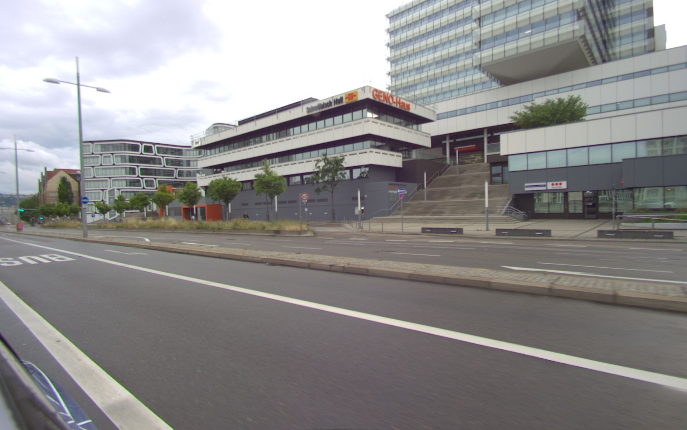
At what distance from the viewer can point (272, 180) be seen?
118ft

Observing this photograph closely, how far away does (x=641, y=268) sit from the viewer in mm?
9178

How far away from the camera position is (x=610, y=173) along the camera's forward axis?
1318 inches

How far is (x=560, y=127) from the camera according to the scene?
35566mm

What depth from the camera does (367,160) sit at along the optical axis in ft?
159

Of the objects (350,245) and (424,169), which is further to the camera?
(424,169)

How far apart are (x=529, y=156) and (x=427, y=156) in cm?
3988

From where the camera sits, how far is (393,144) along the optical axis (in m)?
59.0

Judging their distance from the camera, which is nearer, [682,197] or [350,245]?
[350,245]

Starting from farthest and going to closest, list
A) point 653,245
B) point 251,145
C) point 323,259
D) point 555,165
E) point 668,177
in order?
point 251,145
point 555,165
point 668,177
point 653,245
point 323,259

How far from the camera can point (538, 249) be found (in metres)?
14.2

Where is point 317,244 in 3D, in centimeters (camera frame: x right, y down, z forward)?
(-104, 154, 1841)

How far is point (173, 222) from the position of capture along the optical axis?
4448cm

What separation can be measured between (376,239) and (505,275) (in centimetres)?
1572

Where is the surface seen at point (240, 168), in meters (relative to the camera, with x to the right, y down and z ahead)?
(-18.73, -8.41, 68.64)

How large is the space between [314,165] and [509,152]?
2779cm

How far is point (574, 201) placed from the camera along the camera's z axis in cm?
3684

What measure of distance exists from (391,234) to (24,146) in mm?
61738

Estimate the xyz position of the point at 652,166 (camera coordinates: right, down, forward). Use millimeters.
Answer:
(24955, -3658, 28354)

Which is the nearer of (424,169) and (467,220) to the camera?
(467,220)

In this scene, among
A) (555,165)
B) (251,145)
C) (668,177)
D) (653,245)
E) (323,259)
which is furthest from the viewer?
(251,145)

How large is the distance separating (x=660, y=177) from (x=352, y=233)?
24.6 m

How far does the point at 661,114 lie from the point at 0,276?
43.3m
